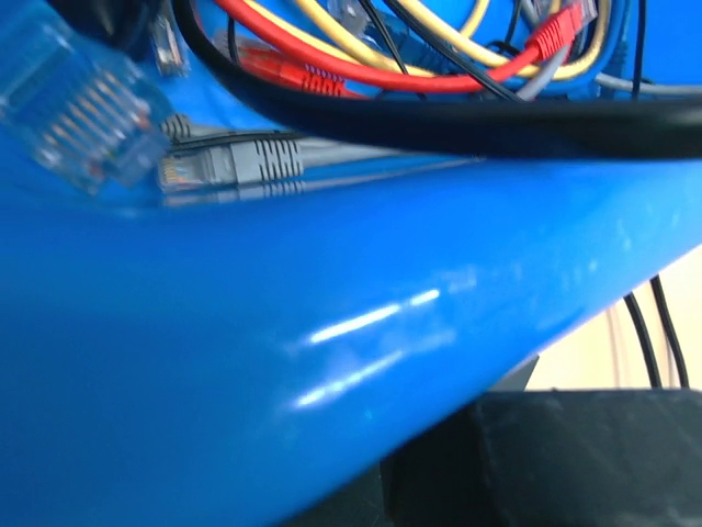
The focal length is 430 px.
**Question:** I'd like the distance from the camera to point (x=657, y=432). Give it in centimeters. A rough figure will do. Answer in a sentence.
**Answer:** Point (x=657, y=432) is at a depth of 3 centimeters.

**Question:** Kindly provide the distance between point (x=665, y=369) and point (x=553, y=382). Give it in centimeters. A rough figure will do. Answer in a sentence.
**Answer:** Taking depth into account, point (x=665, y=369) and point (x=553, y=382) are 18 centimeters apart.

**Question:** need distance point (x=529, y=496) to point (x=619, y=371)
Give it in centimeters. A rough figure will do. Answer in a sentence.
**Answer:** As the crow flies, point (x=529, y=496) to point (x=619, y=371) is 34 centimeters.

